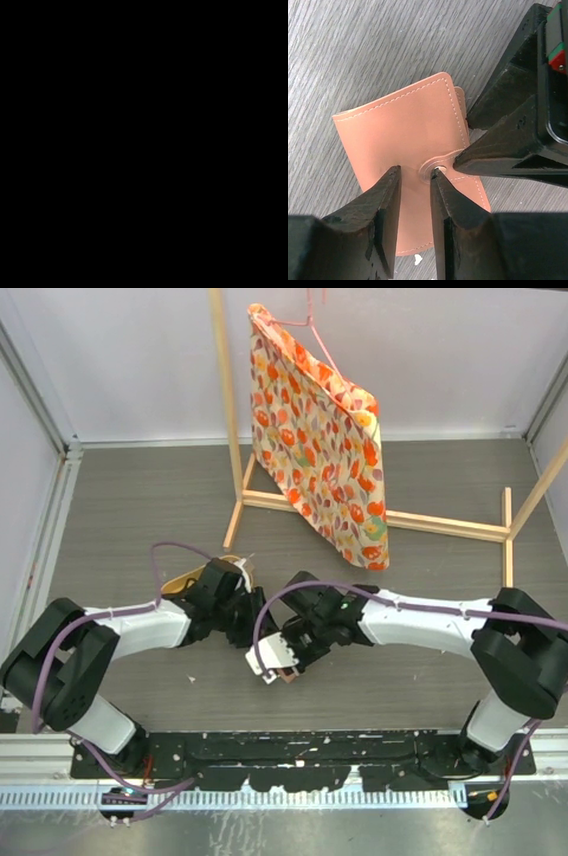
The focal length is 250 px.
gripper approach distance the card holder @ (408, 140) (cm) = 1.0
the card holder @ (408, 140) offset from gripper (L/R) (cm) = left 0.3
